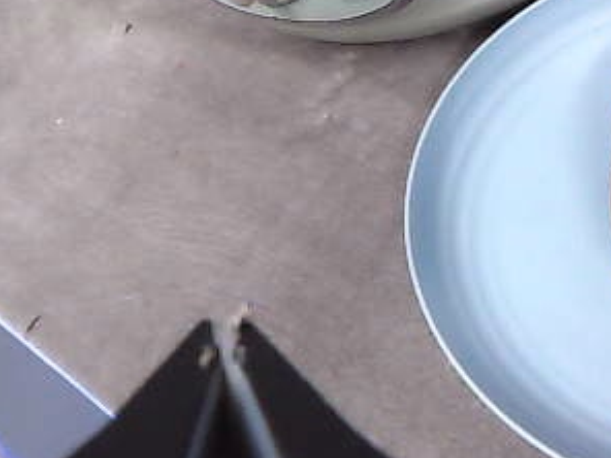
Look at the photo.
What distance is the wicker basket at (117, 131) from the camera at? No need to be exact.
I don't see the wicker basket anywhere in the frame.
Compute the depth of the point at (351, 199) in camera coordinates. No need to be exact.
It's about 38 centimetres away.
